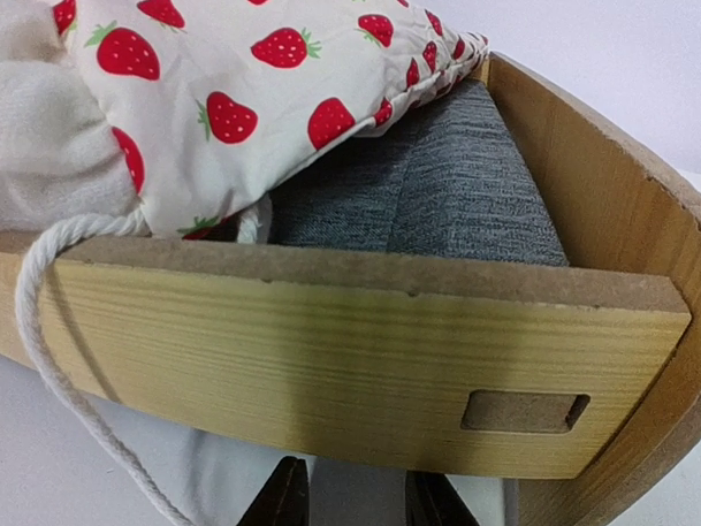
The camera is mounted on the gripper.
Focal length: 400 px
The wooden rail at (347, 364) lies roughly 4.6 centimetres from the fingertips.
